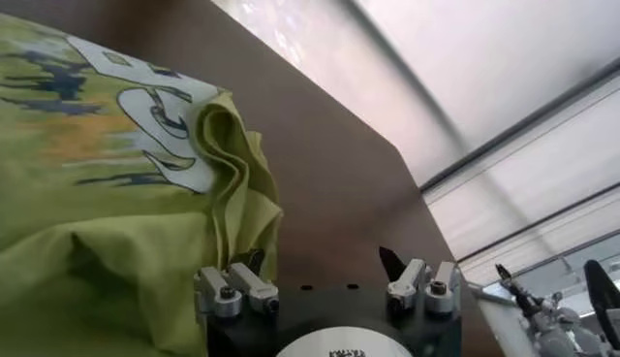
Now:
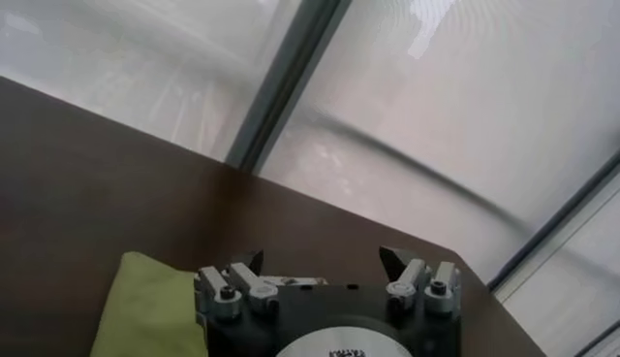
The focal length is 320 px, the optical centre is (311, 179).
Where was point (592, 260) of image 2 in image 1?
[507, 186]
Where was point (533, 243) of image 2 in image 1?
[467, 159]
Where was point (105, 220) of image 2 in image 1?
out of view
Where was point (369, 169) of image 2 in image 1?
[329, 25]
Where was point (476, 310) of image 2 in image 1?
[403, 203]
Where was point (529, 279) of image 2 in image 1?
[450, 192]
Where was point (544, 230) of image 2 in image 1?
[482, 148]
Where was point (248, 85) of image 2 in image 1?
out of view
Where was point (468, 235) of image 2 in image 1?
[411, 136]
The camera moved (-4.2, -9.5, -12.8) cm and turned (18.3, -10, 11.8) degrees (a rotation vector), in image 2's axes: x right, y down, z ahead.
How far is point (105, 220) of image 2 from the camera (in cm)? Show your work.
Same point in image 1: out of view, so can't triangulate
Depth ≈ 37.9 cm
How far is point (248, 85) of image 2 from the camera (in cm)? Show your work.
Same point in image 1: out of view, so can't triangulate
Depth ≈ 74.2 cm
